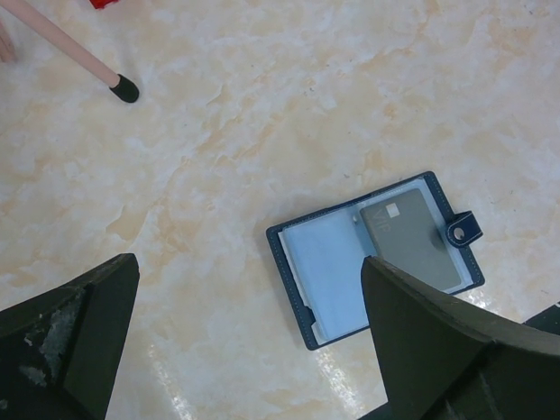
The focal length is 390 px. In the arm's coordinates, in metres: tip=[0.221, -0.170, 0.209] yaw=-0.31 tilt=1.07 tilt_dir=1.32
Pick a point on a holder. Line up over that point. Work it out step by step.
Holder: pixel (321, 271)
Spot straight below the gripper: (270, 282)
Error right in the image ≈ 0.042 m
Error up in the image ≈ 0.007 m
Image right, in the arm's axes = (cos(yaw), sin(yaw)) = (cos(-0.31), sin(-0.31)) = (0.952, -0.305)
Image up, in the arm's axes = (-sin(yaw), cos(yaw)) = (0.305, 0.952)
Move = error right * image right + error up * image up = 0.042 * (0.952, -0.305) + 0.007 * (0.305, 0.952) = (0.042, -0.006) m
Target = tip + move = (0.221, -0.170) + (0.042, -0.006) = (0.263, -0.176) m
Length of the move = sqrt(0.042^2 + (-0.006)^2) = 0.042 m
Lined up already (within 0.02 m)? 0.042 >= 0.02, so no
